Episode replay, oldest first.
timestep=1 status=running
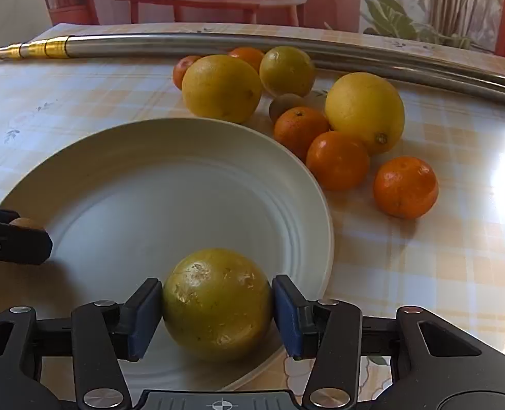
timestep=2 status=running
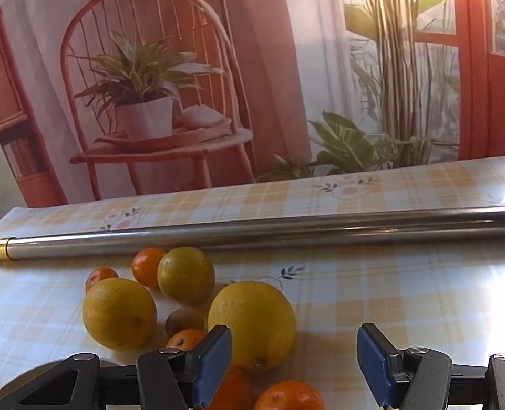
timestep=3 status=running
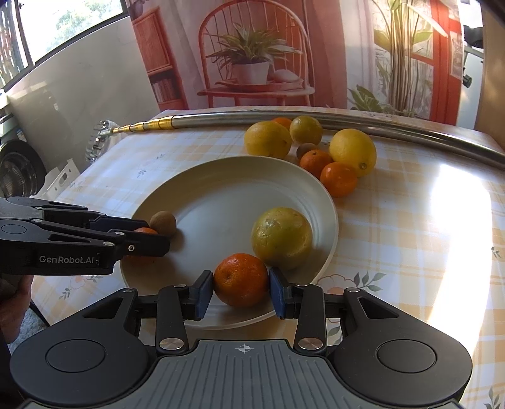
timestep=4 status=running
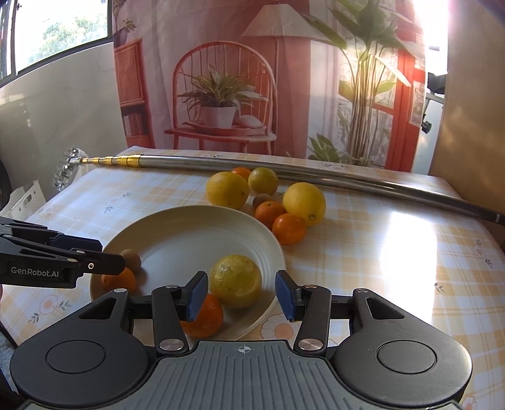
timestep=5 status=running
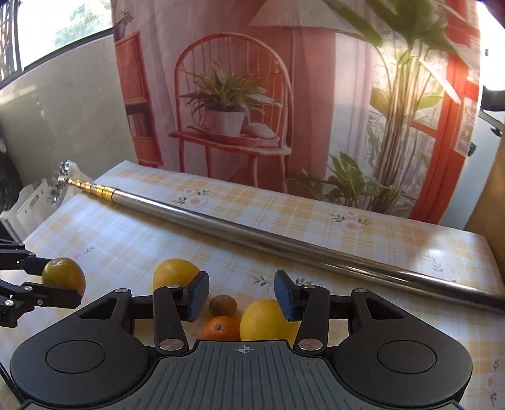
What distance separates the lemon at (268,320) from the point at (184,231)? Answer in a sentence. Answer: The real-world distance between the lemon at (268,320) and the point at (184,231) is approximately 21.0 cm.
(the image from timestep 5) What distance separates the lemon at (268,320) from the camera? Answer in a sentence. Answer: From the lens, the lemon at (268,320) is about 18.8 cm away.
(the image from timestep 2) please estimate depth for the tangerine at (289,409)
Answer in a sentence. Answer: The distance between the camera and the tangerine at (289,409) comes out to 18.2 cm.
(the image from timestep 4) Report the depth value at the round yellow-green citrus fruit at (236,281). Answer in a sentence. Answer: The distance between the lens and the round yellow-green citrus fruit at (236,281) is 18.5 cm.
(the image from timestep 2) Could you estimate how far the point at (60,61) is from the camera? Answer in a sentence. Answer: The range from the camera to the point at (60,61) is 76.7 cm.
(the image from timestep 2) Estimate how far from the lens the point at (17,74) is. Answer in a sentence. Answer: The estimated depth of the point at (17,74) from the camera is 80.7 cm.
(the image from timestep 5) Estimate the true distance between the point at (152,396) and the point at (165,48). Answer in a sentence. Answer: A string stretched from the point at (152,396) to the point at (165,48) would measure 86.8 cm.
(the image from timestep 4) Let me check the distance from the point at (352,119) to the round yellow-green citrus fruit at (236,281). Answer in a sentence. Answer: The point at (352,119) and the round yellow-green citrus fruit at (236,281) sit about 69.6 cm from each other.
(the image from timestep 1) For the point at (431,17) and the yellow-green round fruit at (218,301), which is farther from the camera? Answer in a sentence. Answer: Between the point at (431,17) and the yellow-green round fruit at (218,301), the object deeper in the scene is the point at (431,17).
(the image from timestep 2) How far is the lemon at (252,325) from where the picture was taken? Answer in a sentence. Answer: The lemon at (252,325) appears at a camera distance of 22.1 cm.
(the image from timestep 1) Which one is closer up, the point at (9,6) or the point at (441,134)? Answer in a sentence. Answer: Depth-wise, of the point at (9,6) and the point at (441,134), the nearer is the point at (441,134).
